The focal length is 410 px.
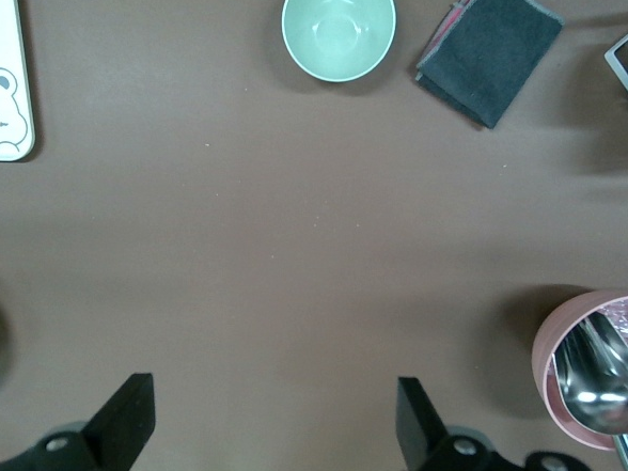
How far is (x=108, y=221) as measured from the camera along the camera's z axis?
0.539m

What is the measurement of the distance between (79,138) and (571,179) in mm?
623

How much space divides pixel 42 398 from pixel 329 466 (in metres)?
0.437

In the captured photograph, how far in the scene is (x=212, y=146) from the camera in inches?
20.34

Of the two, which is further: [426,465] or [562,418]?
[562,418]

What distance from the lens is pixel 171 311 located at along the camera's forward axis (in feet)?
1.851

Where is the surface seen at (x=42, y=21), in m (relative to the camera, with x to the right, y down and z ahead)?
(-0.328, -0.258, 0.488)

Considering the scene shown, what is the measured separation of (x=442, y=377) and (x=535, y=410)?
144mm

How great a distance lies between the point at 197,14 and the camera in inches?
19.07

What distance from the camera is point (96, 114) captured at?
0.510 meters

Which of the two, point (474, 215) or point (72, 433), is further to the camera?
point (474, 215)

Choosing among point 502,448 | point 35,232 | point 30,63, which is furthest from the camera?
point 502,448

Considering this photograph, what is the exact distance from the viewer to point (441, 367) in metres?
0.576

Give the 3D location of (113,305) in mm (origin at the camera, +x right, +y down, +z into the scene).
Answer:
(-277, 97, 564)

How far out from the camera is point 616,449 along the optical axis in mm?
507

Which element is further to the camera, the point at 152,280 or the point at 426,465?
the point at 152,280

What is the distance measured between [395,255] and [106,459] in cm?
46.1

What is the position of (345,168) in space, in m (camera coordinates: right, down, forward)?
(0.039, -0.084, 0.520)

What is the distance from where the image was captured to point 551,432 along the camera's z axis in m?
0.594

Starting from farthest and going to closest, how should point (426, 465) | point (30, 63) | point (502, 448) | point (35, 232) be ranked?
point (502, 448) > point (35, 232) > point (30, 63) > point (426, 465)

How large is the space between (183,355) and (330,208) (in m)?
0.292

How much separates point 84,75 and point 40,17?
0.081 m

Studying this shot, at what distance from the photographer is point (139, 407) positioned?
0.136 metres
